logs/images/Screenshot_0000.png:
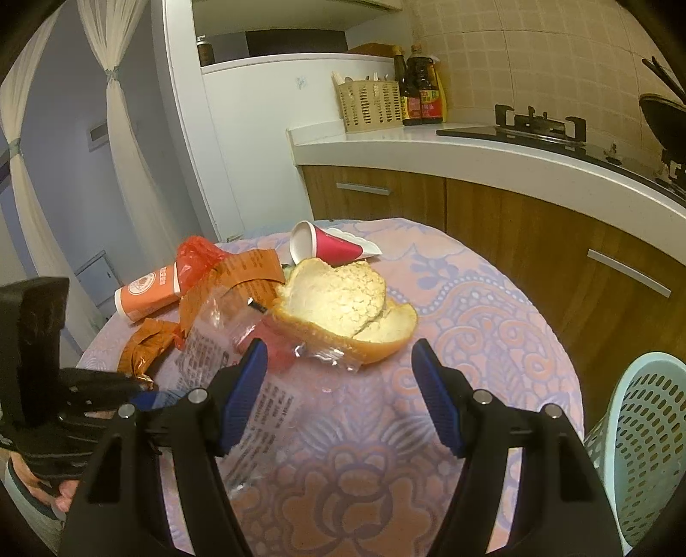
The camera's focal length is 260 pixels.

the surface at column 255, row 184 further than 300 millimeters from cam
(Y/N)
Y.

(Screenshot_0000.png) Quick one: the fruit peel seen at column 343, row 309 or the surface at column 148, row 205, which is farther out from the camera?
The surface at column 148, row 205.

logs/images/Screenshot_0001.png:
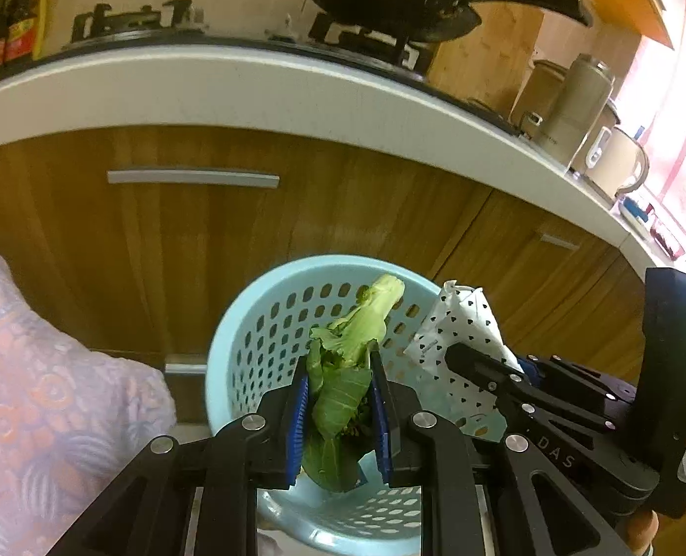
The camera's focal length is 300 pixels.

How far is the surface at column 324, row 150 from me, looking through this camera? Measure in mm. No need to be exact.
226 millimeters.

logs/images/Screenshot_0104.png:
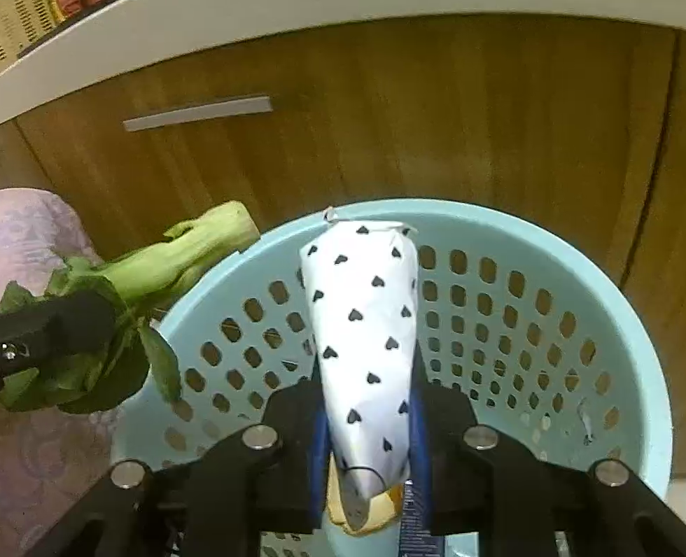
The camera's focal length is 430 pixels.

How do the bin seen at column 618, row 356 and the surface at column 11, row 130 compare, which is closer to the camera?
The bin seen at column 618, row 356.

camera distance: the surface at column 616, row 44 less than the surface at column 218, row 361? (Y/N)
Y.

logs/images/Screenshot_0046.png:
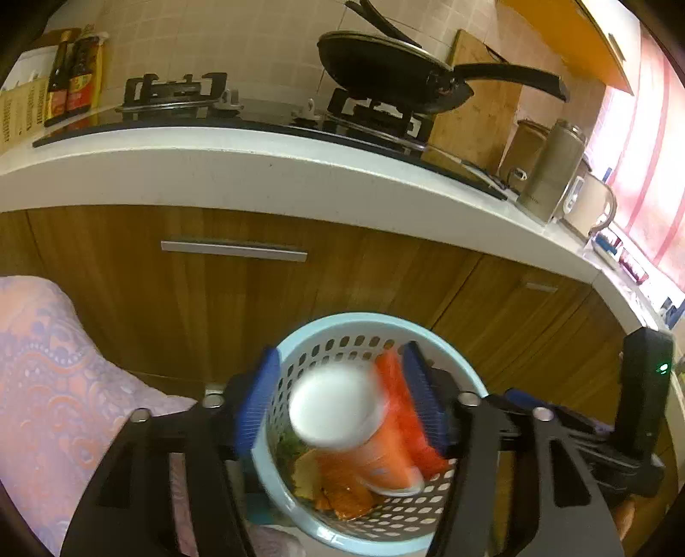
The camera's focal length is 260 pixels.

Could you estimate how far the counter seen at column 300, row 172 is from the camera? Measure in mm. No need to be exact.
185 millimeters.

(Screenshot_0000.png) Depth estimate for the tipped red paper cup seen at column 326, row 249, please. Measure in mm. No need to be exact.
256 millimeters.

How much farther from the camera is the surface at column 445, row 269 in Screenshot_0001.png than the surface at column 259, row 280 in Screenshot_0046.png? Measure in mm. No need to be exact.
115 millimeters.

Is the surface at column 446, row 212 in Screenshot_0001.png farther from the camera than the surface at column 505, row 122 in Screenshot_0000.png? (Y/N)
N.

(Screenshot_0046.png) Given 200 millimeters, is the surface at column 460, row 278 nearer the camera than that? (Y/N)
N.

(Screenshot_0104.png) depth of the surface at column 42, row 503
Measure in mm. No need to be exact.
170 millimeters.

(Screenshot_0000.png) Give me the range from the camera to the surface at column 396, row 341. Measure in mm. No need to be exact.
164 millimeters.

